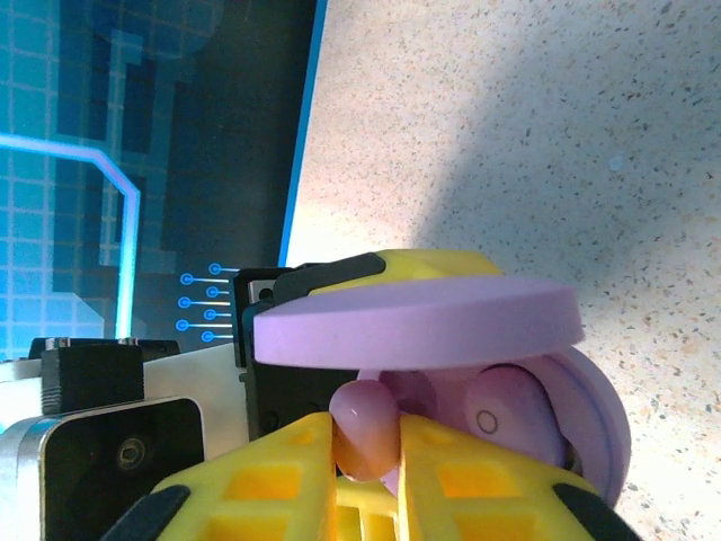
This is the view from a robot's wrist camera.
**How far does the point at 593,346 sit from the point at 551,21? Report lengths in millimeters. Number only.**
191

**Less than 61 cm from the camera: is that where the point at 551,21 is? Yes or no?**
Yes.

